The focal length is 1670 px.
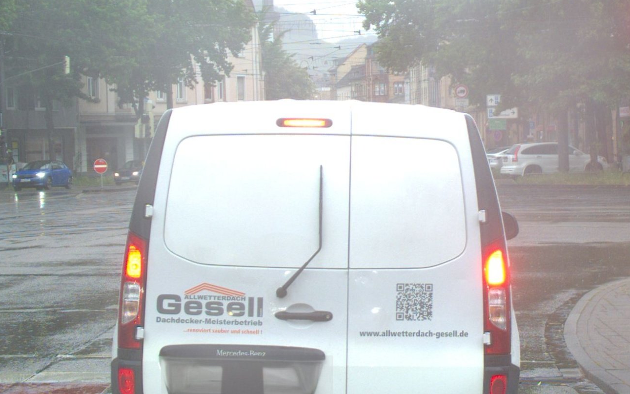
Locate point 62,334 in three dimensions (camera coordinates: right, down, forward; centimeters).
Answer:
(-103, 55, 686)

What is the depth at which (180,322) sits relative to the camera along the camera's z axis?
688 centimetres

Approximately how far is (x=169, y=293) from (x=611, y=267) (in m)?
1.83

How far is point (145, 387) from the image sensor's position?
698 cm

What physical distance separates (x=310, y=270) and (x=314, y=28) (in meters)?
0.98

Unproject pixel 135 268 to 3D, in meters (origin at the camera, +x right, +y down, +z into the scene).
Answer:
(-0.74, 0.30, 6.98)

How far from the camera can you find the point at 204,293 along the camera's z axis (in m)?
6.89

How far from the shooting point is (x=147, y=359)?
6.95 metres

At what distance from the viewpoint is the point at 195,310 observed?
22.8ft

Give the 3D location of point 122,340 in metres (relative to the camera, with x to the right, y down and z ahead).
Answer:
(-0.80, 0.59, 6.99)

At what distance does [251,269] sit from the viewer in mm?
6892

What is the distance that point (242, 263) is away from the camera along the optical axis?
687cm

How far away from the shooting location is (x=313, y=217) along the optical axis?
6855mm

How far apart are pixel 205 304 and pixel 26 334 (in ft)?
2.41

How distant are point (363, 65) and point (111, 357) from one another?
1.57 metres

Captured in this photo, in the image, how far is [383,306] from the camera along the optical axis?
6833 millimetres

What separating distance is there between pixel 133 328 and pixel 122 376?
7.9 inches

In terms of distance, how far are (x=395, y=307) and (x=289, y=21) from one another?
124 centimetres
